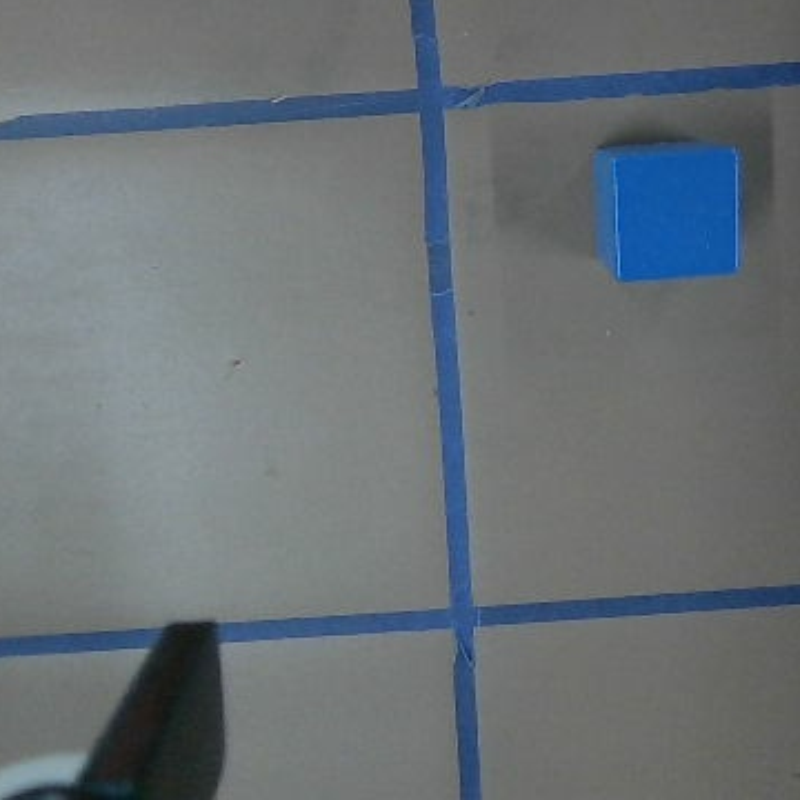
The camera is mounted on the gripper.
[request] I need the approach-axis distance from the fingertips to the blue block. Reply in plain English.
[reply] 24.5 cm ahead.
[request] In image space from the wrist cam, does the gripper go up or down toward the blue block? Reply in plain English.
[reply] In the picture, up.
